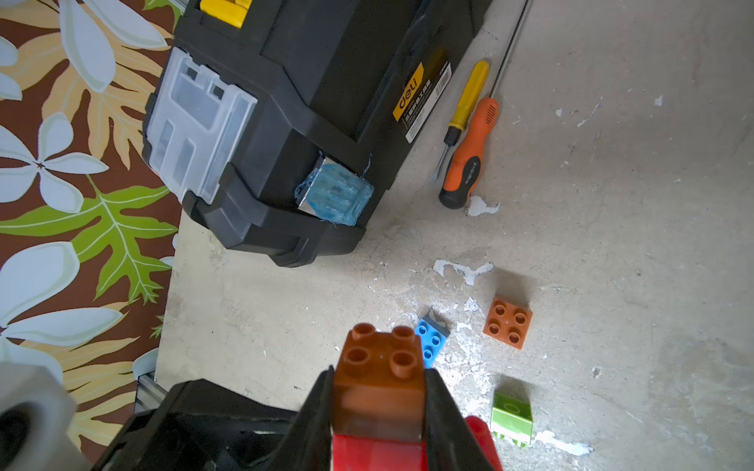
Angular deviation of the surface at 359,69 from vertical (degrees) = 1
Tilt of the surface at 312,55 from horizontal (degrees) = 43
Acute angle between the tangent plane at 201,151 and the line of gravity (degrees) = 87
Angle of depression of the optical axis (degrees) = 64
